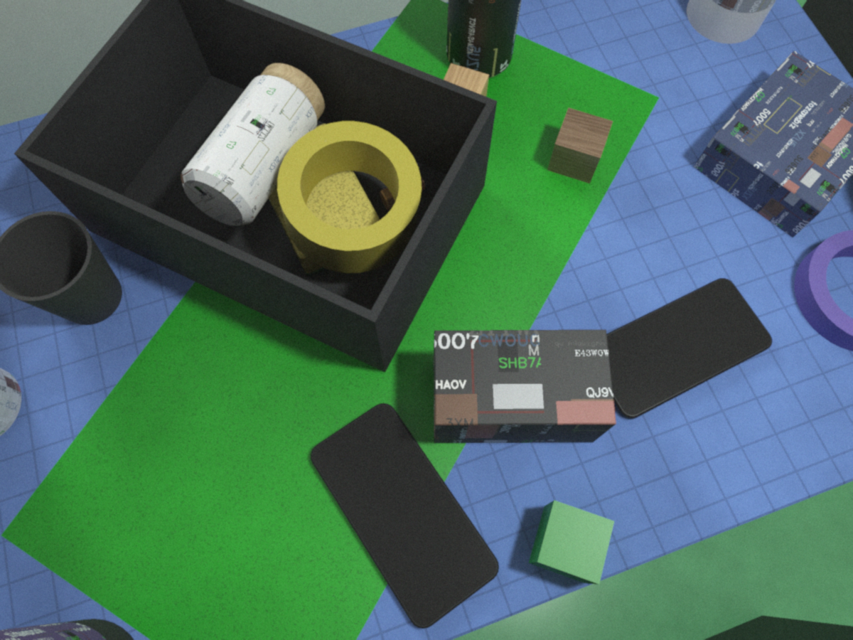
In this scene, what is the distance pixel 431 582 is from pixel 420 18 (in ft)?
1.780

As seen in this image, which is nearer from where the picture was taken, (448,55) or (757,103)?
(757,103)

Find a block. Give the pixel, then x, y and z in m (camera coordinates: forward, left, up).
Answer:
(579, 145), at (0.593, -0.134, 0.153)

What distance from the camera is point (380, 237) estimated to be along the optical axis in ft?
1.682

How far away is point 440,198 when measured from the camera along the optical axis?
484 mm

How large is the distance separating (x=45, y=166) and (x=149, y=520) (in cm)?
27.5

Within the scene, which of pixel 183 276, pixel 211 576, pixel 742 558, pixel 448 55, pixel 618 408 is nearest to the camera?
pixel 211 576

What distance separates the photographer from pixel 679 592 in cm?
127.3

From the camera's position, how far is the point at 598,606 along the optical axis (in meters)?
1.264

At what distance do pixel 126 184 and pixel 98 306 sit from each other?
13.1 cm

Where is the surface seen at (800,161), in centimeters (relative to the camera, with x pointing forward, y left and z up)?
(58.0, -32.1, 13.6)

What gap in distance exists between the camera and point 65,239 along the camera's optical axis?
55.1cm

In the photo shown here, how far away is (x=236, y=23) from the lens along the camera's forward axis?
0.571 meters

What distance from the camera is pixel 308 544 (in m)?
0.515

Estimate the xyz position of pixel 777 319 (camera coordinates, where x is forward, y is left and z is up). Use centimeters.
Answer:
(58.0, -30.1, 0.0)

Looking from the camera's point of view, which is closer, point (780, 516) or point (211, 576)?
point (211, 576)

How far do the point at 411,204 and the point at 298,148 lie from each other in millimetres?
99

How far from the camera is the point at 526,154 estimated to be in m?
0.638
